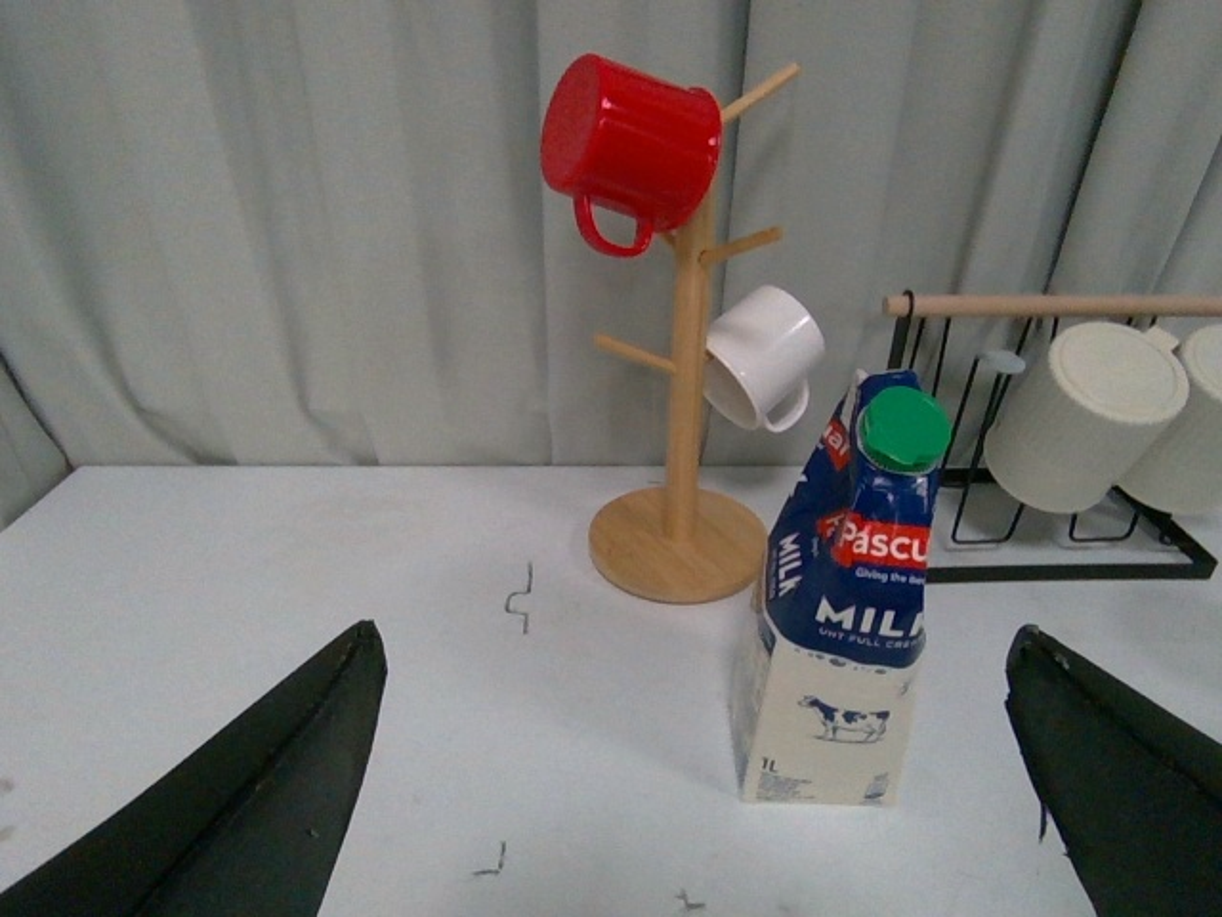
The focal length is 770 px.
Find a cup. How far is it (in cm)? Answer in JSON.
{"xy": [631, 144], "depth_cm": 36.1}
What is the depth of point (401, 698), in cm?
42.9
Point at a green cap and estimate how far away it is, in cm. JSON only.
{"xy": [905, 428], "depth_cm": 27.7}
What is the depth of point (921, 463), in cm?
27.6
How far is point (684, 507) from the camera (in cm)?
51.7
